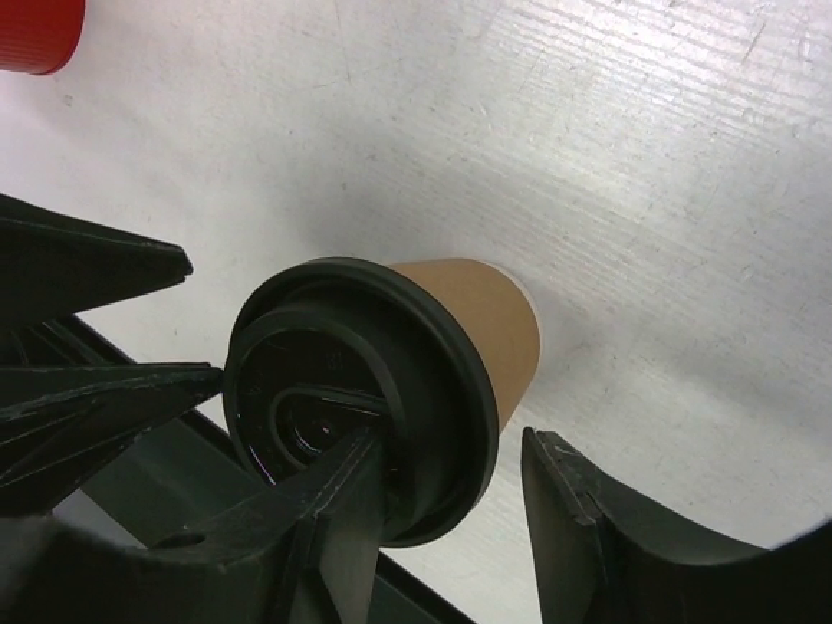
In a 1x2 grid whose cells are indexed by increasing x, which cell contains the plain red cup near column 39, row 29, column 0 or column 1?
column 0

From the camera's view, the space between the black lid near column 342, row 345 and the plain red cup near column 39, row 29 lies on which side of the black lid near column 342, row 345, left or right?
left

